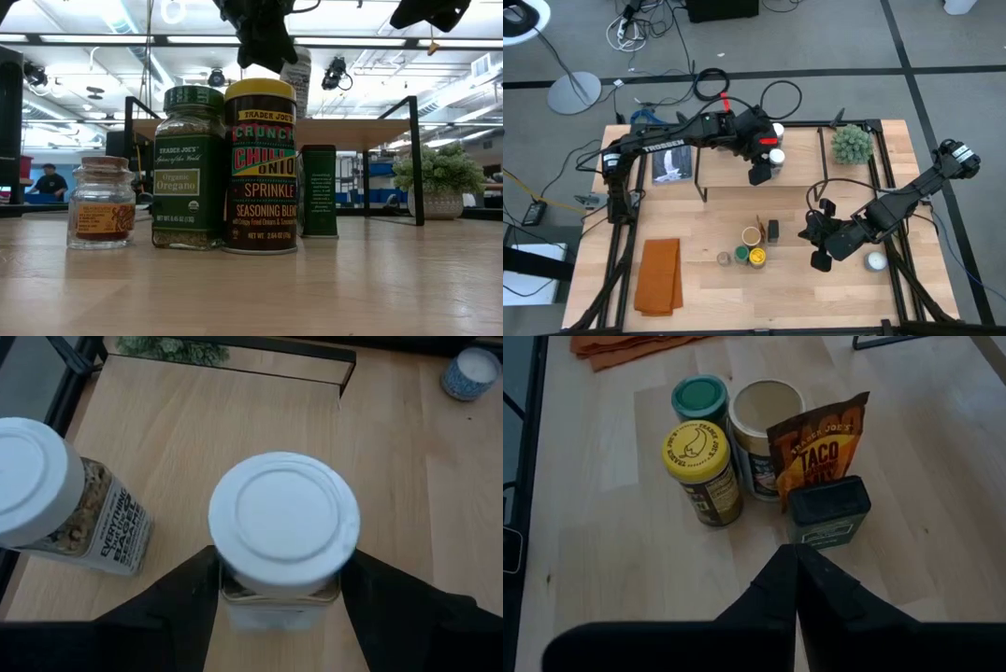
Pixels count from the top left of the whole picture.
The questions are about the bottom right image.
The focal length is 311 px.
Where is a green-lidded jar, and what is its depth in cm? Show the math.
Pixel: (698, 399)
Opposite edges: (671, 396), (729, 399)
Size in the image = √((729 − 671)² + (399 − 396)²) = 58 px
Actual size ≈ 4.7 cm
Distance from the camera = focal length × actual size ÷ size in the image = 311 × 4.7 ÷ 58 = 25.2 cm
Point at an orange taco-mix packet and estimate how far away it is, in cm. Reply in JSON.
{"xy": [820, 440], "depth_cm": 24.0}
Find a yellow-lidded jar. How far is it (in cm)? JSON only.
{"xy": [698, 465], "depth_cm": 21.8}
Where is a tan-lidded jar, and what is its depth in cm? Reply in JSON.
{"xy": [765, 411], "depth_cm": 23.5}
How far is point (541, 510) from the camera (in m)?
0.334
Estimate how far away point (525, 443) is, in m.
0.373
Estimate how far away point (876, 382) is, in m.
0.385
